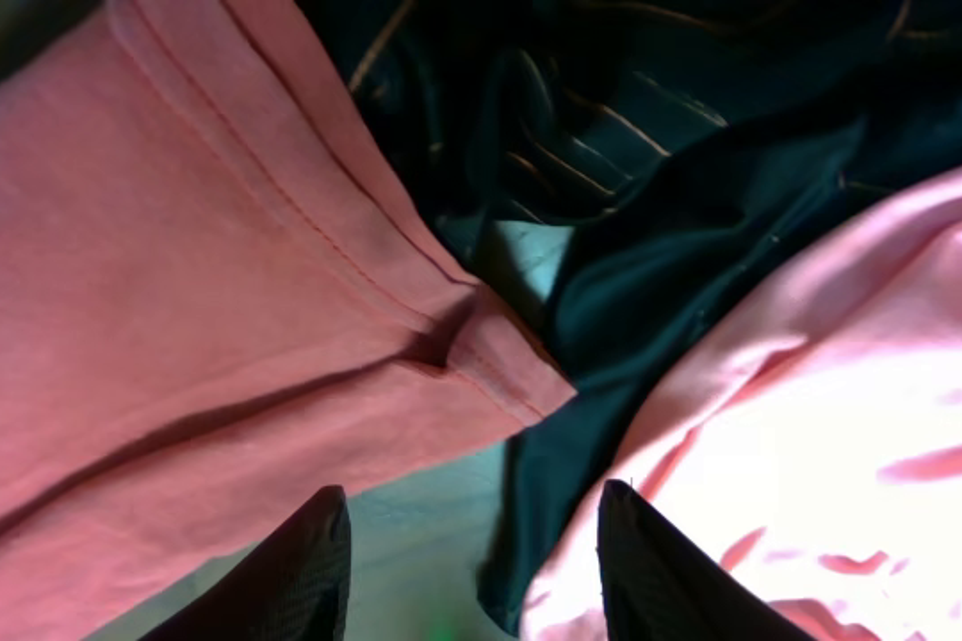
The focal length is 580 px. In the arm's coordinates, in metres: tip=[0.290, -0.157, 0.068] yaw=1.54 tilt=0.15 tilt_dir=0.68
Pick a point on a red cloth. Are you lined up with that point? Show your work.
Red cloth: at (209, 340)
Spot straight below the gripper: (446, 320)
Error right in the image ≈ -0.063 m
Error up in the image ≈ -0.006 m
Image right, in the arm's axes = (cos(yaw), sin(yaw)) = (cos(1.54), sin(1.54)) = (0.031, 1.000)
Image up, in the arm's axes = (-sin(yaw), cos(yaw)) = (-1.000, 0.031)
Move = error right × image right + error up × image up = -0.063 × (0.031, 1.000) + (-0.006) × (-1.000, 0.031) = (0.004, -0.063) m
Target = tip + move = (0.290, -0.157) + (0.004, -0.063) = (0.294, -0.220) m
Length of the move = √(0.004² + (-0.063)²) = 0.063 m
Lined up (within 0.02 m)? 0.063 ≥ 0.02, so no
